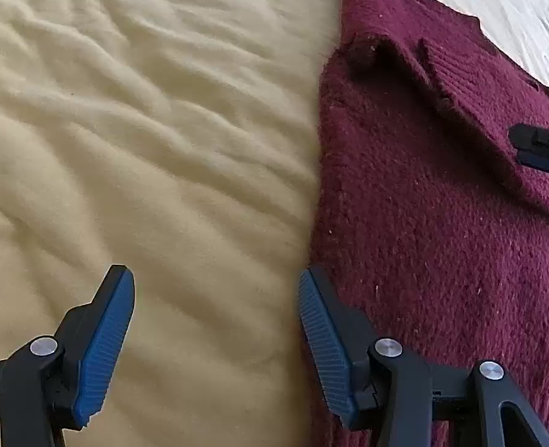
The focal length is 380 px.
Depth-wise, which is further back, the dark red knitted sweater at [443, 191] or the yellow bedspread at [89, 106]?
dark red knitted sweater

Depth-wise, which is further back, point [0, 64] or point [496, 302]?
point [496, 302]

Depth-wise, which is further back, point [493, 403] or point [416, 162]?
point [416, 162]

